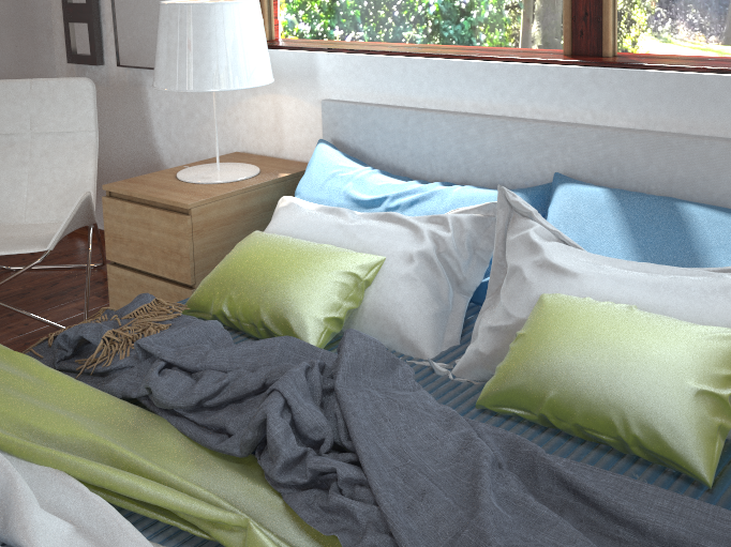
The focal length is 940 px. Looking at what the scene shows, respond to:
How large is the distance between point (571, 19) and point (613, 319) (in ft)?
3.68

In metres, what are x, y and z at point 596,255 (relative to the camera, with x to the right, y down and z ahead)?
(0.52, -0.04, 2.16)

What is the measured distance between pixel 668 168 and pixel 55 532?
169 centimetres

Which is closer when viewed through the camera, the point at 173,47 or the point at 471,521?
the point at 471,521

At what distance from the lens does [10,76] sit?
13.0ft

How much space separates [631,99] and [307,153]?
1.22 metres

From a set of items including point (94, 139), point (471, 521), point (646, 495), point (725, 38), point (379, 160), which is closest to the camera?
point (471, 521)

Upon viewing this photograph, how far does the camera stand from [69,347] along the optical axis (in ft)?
7.34

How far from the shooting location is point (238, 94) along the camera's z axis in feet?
11.3

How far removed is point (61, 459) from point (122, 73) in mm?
2471

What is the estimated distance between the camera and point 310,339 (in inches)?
88.2

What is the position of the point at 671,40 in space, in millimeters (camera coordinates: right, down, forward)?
(839, -631, 2508)

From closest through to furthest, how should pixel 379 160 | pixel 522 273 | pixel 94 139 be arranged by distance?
pixel 522 273
pixel 379 160
pixel 94 139

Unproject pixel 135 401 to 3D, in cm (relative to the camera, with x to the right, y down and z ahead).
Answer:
(-49, 27, 209)

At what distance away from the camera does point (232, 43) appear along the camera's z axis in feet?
9.34

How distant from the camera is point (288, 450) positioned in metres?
1.59

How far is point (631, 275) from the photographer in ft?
6.68

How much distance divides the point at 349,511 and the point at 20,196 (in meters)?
2.47

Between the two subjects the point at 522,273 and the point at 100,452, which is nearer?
the point at 100,452

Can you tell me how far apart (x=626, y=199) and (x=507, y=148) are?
1.47ft

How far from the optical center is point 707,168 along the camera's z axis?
7.81ft

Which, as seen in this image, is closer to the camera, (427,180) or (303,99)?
(427,180)

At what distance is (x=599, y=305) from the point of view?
77.0 inches
